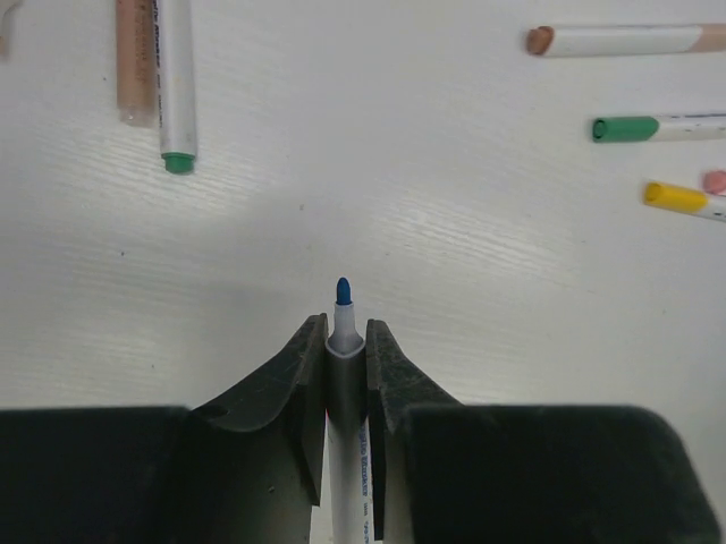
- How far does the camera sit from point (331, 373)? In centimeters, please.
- About 12.7 centimeters.
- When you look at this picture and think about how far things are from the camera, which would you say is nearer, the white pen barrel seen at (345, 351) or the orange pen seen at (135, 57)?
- The white pen barrel.
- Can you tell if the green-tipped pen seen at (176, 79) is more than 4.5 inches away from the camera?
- Yes.
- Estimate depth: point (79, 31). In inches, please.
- About 6.7 inches.
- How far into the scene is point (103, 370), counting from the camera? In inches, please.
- About 7.4 inches.
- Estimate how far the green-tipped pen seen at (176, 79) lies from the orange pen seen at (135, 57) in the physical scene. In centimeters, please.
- About 1.6 centimeters.
